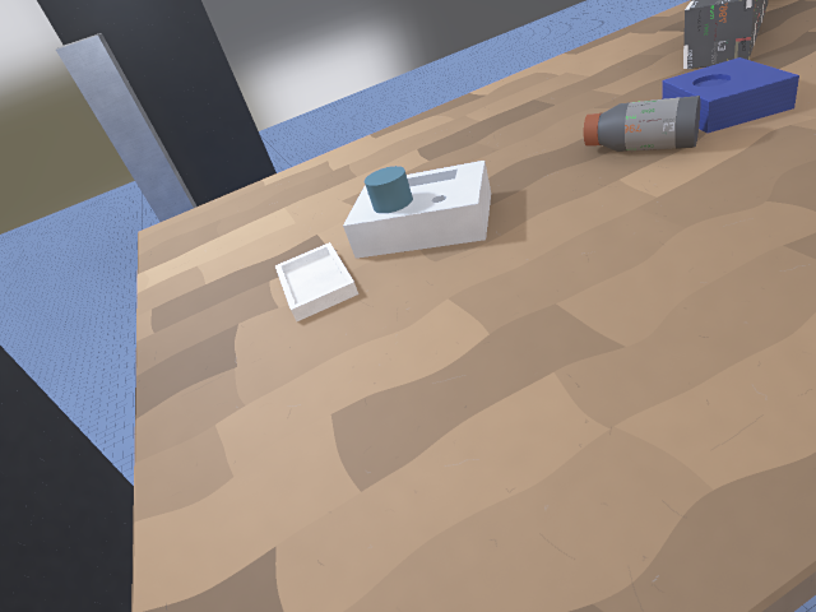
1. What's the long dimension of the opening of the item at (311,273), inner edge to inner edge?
Approximately 7.6 cm
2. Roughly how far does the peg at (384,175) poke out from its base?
Approximately 2.7 cm
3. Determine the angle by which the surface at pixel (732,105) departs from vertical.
Approximately 0°
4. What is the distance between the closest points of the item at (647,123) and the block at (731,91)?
Approximately 0.7 cm
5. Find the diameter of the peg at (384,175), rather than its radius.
Approximately 3.7 cm
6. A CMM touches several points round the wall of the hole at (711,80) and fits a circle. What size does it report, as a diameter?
Approximately 3.3 cm
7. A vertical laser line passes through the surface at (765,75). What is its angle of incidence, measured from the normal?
Approximately 0°
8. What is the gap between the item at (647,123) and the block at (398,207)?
Approximately 10.1 cm
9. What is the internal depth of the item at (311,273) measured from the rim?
Approximately 0.8 cm
